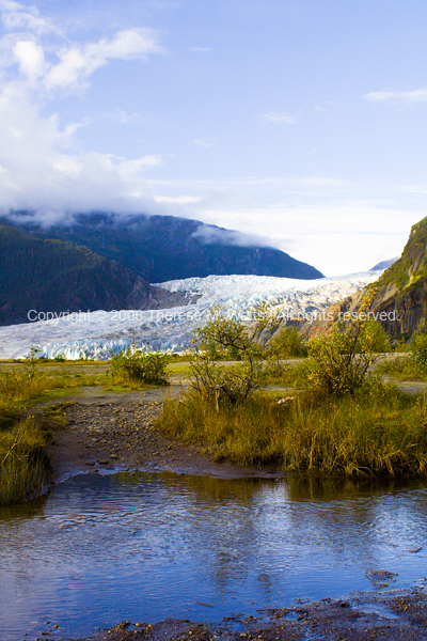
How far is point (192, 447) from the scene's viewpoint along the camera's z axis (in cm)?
1123

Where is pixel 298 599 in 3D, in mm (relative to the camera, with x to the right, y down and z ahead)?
(774, 2547, 4906)

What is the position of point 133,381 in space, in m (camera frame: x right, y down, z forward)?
(-2.65, 2.05, 17.94)

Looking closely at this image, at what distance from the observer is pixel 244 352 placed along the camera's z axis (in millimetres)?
13250

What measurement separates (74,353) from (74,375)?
27.8 metres

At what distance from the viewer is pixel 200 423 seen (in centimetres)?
1179

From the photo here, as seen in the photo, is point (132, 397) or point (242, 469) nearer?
point (242, 469)

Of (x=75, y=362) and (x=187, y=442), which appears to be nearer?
(x=187, y=442)

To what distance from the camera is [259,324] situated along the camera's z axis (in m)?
13.1

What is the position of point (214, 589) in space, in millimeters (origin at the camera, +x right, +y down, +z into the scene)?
(5, 2600, 5207)

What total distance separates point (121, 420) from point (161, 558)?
697cm

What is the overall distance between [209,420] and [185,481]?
2.37 m

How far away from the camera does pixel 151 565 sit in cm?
579

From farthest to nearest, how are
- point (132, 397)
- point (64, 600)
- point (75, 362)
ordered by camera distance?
point (75, 362) > point (132, 397) > point (64, 600)

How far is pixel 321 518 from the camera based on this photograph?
7227mm

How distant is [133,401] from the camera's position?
14820 mm

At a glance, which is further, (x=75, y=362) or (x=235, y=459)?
(x=75, y=362)

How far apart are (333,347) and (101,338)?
42.5 m

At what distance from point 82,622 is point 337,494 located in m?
4.96

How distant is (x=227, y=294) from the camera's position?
238 ft

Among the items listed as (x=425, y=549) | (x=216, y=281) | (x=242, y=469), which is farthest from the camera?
(x=216, y=281)

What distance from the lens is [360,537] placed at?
6.51 m

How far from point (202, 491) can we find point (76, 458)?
3112 millimetres
